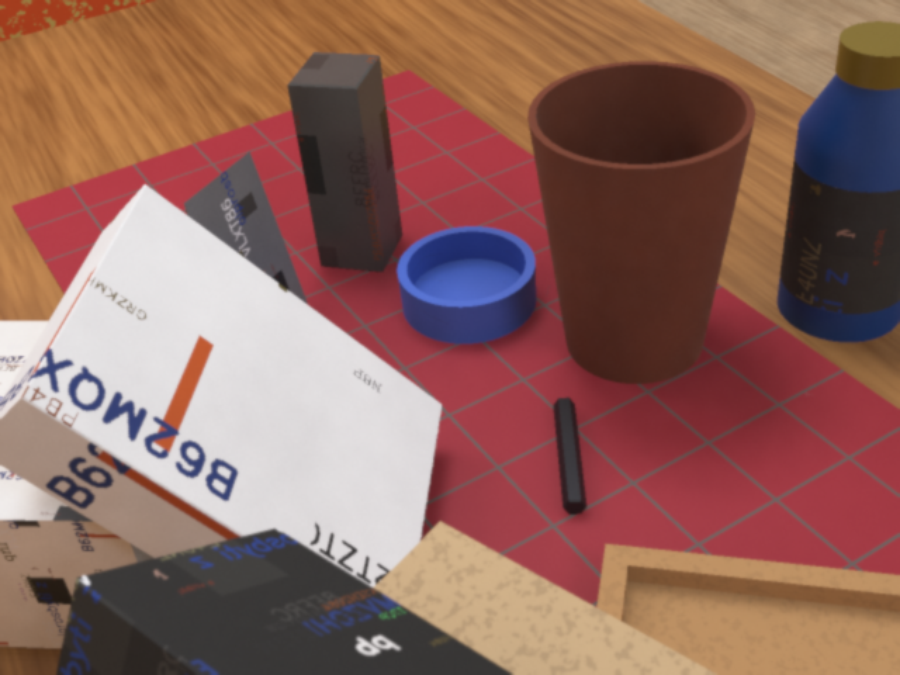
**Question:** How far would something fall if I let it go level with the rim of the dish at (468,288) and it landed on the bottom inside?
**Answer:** approx. 1.5 centimeters

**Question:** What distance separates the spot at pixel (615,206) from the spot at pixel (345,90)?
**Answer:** approx. 14.1 centimeters

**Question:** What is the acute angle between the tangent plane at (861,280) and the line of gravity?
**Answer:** approx. 0 degrees

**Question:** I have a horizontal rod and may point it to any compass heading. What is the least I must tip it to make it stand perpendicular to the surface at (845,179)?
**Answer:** approx. 0 degrees

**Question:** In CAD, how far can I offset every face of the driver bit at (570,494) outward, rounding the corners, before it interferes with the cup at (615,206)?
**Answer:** approx. 2.2 centimeters

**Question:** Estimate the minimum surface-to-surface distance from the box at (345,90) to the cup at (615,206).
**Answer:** approx. 8.5 centimeters

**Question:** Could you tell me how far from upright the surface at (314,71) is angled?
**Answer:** approx. 90 degrees

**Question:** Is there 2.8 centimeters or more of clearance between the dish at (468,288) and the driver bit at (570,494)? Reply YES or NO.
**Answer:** YES

